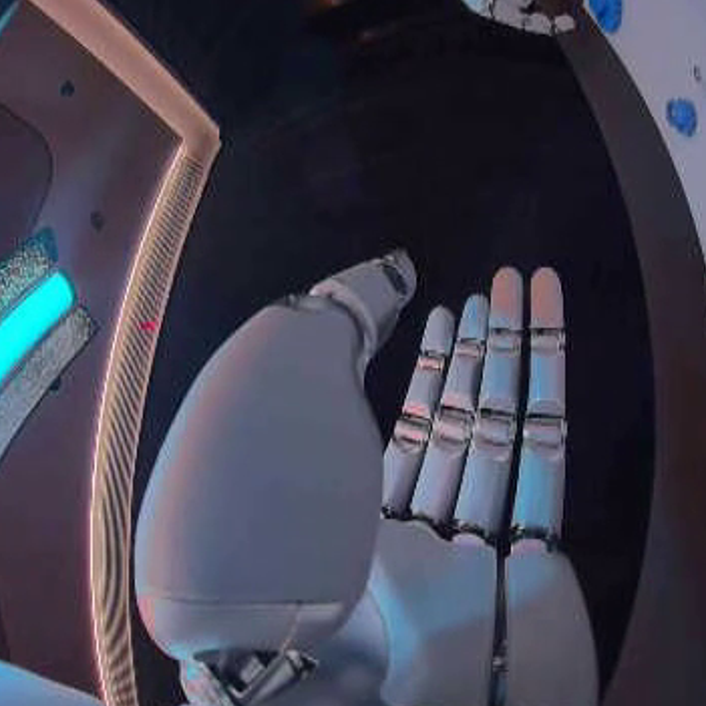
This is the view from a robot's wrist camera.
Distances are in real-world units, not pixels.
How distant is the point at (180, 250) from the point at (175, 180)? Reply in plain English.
0.34 m or so.
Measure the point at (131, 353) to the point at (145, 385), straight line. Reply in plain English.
Roughly 0.17 m.
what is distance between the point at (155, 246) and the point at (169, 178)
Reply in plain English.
~0.34 m
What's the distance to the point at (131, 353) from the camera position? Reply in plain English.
Looks like 1.20 m.
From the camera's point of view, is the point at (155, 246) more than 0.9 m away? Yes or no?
yes
